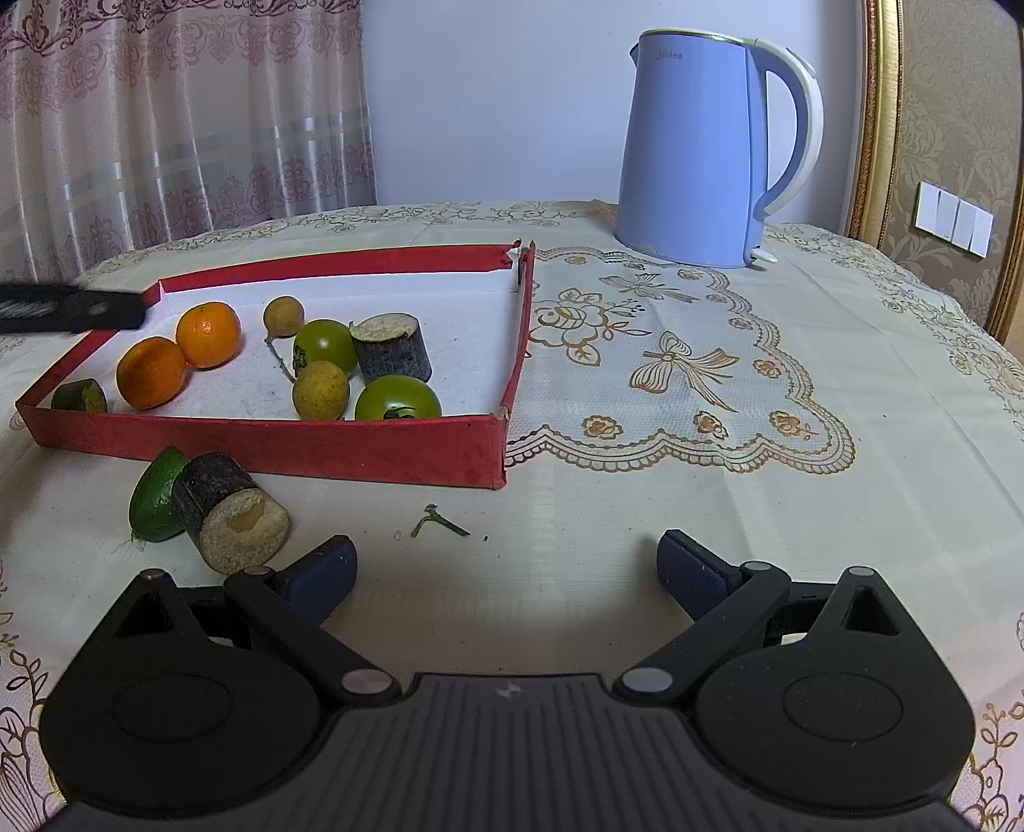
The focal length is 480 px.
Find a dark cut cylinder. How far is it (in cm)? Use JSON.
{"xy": [389, 345], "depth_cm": 21.2}
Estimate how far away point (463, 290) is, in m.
0.317
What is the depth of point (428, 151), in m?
1.118
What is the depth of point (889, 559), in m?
0.141
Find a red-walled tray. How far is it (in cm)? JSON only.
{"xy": [449, 448], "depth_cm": 16.7}
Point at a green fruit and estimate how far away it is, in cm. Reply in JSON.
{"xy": [154, 521], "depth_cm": 14.4}
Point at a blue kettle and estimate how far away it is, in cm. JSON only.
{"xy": [695, 198], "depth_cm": 37.2}
